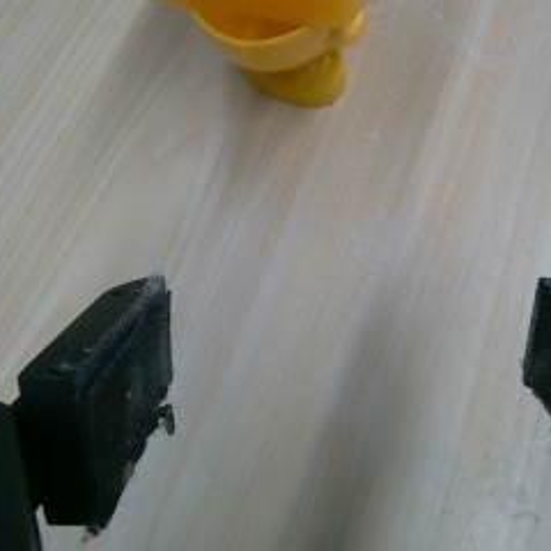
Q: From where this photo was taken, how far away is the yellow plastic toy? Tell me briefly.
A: About 0.155 m.
